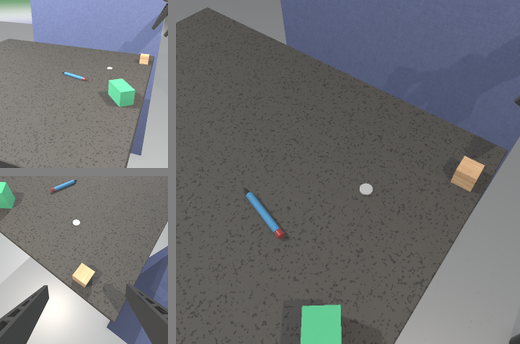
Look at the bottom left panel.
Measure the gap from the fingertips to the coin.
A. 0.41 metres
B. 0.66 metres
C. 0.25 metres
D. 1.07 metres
C.
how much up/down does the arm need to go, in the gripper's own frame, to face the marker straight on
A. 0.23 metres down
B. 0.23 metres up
B.
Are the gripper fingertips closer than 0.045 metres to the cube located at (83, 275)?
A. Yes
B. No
B.
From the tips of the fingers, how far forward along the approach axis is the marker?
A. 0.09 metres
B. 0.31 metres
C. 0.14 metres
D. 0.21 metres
B.
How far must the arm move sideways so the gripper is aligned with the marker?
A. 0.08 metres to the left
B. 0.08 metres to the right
A.
